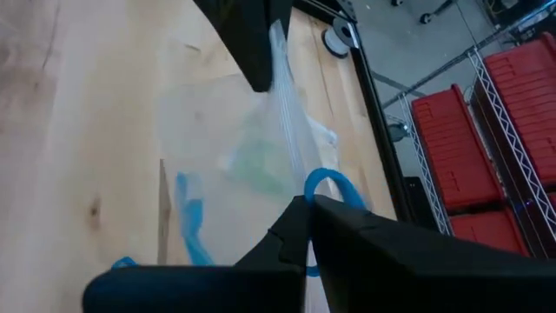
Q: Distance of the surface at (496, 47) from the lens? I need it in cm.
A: Roughly 116.9cm from the viewpoint.
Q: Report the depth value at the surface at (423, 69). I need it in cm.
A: I'd say 276.2cm.
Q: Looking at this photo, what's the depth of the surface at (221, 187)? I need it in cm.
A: Estimated at 30.1cm.
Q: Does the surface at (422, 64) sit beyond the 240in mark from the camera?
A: No.
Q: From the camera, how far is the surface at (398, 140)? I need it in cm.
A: It's 185.2cm away.
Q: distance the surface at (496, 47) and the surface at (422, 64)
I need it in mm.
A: roughly 1777mm
